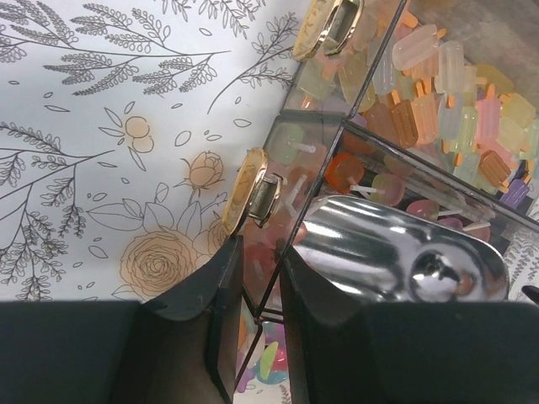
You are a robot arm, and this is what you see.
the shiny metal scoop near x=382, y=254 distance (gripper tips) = 7.6 centimetres.
